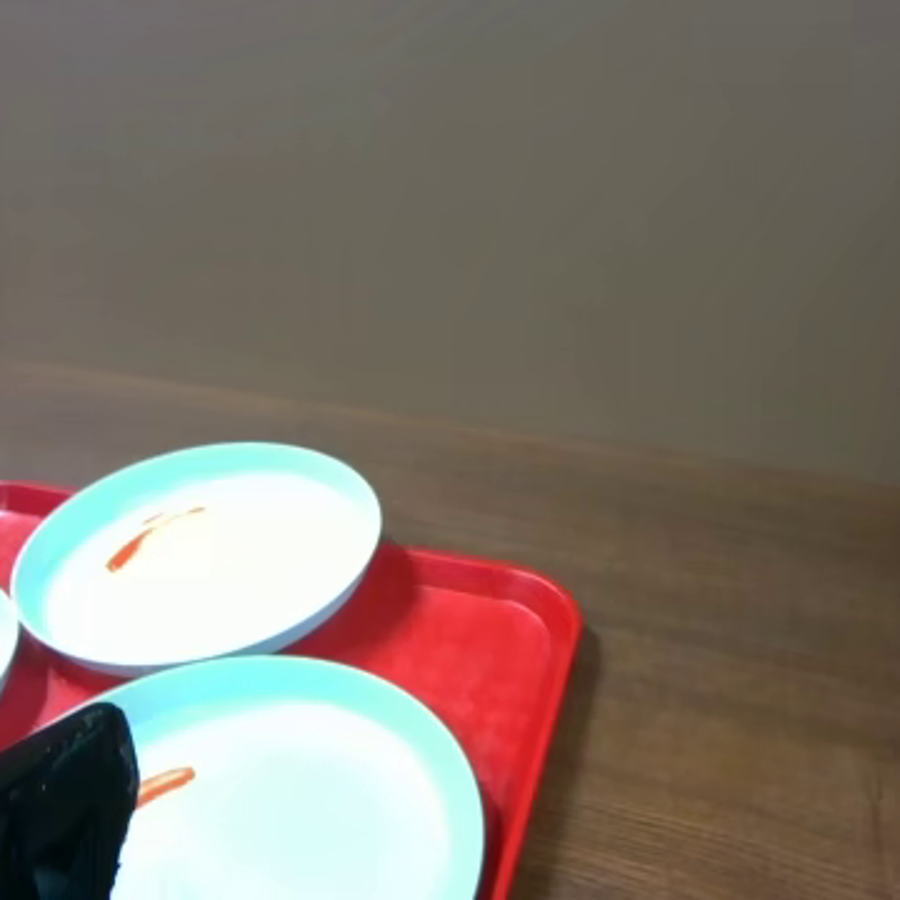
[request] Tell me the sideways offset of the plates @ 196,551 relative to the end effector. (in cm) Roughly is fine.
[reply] Left 18 centimeters.
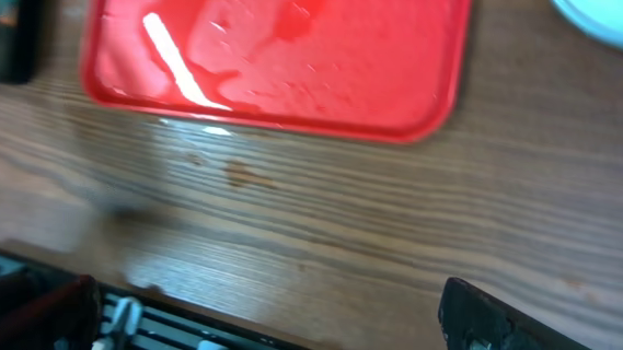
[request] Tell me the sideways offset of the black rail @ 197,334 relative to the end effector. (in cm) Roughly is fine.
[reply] Left 8 centimeters.
